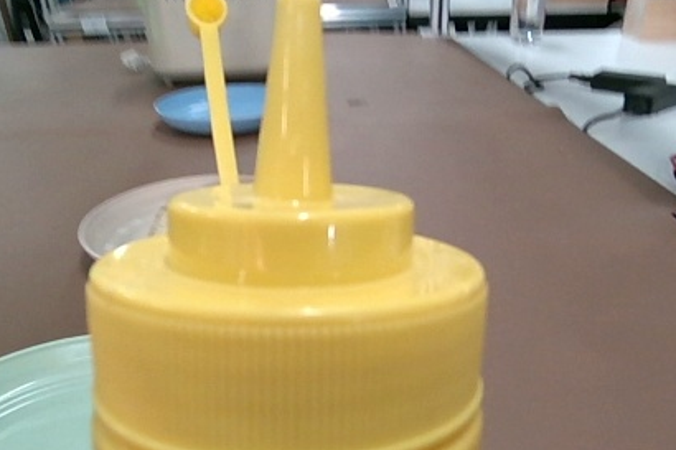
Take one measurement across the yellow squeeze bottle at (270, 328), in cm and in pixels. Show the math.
Real size ~ 5.2 cm
Edges: (89, 328), (483, 328)
Apparent size = 483 - 89 = 394 px
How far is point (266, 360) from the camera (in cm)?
7.4
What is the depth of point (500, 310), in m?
0.46
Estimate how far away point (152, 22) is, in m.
1.06
